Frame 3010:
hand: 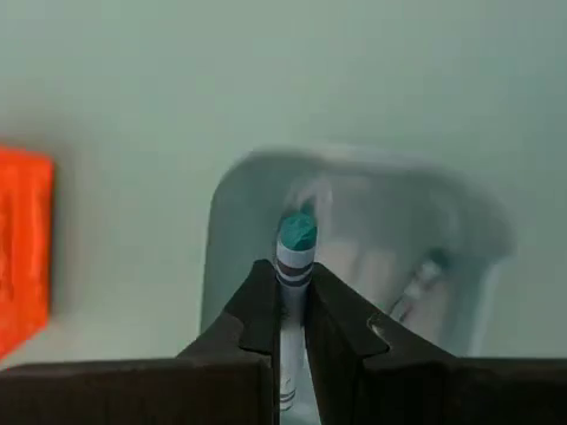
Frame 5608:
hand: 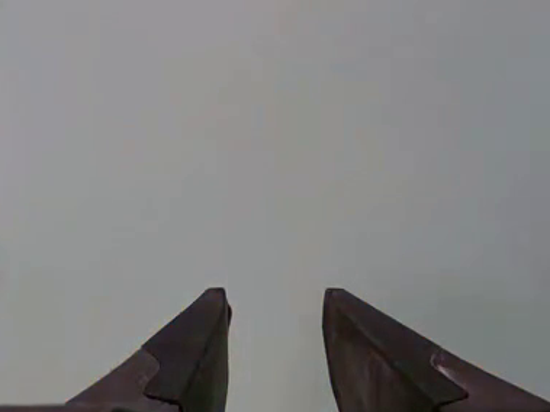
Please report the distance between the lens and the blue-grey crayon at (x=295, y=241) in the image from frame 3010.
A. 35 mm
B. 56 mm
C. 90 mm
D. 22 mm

C.

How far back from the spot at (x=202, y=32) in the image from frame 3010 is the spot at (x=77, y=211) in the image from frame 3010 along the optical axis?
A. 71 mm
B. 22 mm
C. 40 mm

C.

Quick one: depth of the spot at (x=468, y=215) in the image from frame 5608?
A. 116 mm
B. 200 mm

B.

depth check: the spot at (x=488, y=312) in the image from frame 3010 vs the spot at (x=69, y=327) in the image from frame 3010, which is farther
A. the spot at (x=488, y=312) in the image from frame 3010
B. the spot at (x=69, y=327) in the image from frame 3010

B.

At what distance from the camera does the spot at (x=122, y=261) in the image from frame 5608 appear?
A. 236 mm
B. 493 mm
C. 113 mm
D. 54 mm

A.

